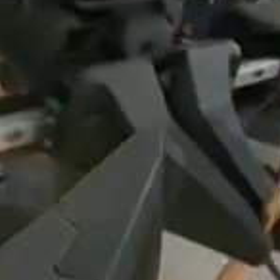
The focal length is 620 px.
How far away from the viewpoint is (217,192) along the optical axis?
7.99 inches

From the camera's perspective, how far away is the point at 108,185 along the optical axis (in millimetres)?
82

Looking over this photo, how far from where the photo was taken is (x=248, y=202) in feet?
0.683

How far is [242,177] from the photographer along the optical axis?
21.1 centimetres

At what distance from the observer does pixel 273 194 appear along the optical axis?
0.680 feet

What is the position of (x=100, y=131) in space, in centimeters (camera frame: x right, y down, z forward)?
(-1.3, -0.3, 21.2)

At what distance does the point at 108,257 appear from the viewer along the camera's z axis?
0.214 feet

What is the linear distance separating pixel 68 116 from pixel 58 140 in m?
0.012

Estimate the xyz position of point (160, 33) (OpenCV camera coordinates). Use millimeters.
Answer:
(8, -42, 242)

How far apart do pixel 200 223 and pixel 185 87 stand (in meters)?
0.051

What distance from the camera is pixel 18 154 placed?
0.703 feet

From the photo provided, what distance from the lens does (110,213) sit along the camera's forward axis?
0.244 feet

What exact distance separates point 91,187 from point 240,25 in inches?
7.61

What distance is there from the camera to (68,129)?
0.212 metres

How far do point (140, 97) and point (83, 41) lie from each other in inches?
1.33

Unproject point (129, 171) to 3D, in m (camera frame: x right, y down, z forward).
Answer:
(-0.001, 0.004, 0.087)
